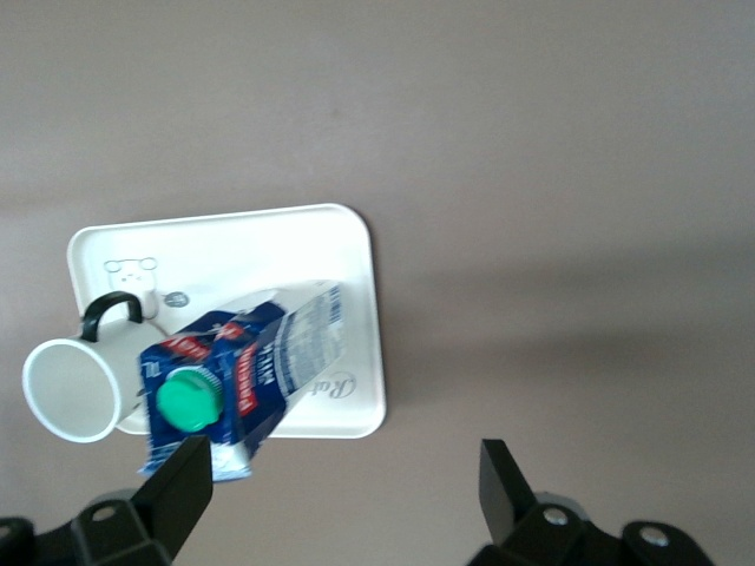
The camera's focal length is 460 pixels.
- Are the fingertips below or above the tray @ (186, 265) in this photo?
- Below
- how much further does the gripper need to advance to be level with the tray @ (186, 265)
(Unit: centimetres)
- About 28.5 cm
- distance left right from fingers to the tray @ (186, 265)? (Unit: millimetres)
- Left: 174 mm
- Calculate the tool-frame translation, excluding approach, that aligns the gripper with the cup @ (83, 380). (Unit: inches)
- Left: 10.9 in, down: 2.6 in
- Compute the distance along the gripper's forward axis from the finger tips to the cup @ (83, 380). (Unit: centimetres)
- About 27.4 cm
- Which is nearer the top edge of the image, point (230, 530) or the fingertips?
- The fingertips
